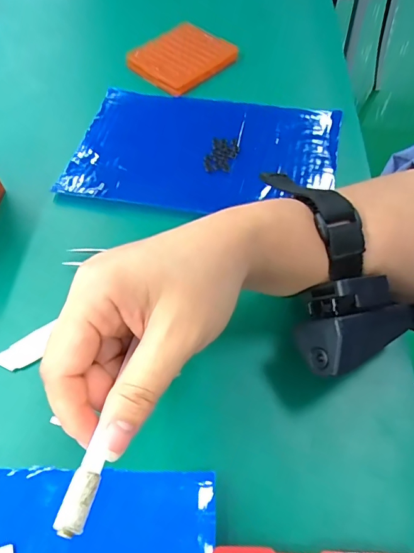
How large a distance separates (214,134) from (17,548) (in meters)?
0.327

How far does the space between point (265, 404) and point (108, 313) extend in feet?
0.406

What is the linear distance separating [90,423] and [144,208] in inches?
7.38

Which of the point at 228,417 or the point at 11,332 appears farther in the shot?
the point at 11,332

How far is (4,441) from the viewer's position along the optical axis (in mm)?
236

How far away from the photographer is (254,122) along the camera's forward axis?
38.1 cm

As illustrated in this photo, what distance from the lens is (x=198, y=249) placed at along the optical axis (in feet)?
0.611

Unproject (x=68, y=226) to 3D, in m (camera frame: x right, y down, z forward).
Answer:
(-0.106, -0.038, 0.321)

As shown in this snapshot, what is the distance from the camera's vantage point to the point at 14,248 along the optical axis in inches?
12.29

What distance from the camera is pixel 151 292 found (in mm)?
172

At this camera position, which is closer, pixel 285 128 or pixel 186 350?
pixel 186 350

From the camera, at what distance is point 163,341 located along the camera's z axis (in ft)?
0.557

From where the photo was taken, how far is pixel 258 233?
20.4cm

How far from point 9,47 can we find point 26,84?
0.058 meters

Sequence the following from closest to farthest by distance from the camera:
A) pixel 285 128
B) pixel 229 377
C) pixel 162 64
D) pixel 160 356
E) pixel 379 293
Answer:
pixel 160 356 → pixel 379 293 → pixel 229 377 → pixel 285 128 → pixel 162 64

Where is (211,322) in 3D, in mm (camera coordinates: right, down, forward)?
(2, 19, 179)

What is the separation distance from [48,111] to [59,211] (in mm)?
182

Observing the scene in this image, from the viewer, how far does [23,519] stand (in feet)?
0.709

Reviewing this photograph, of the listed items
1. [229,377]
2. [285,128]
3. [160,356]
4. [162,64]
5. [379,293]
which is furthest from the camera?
[162,64]

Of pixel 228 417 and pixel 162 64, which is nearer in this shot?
pixel 228 417

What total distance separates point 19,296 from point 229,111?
0.246m

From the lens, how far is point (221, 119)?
1.259ft

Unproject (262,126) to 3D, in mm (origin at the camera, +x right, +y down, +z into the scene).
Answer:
(50, -136, 379)
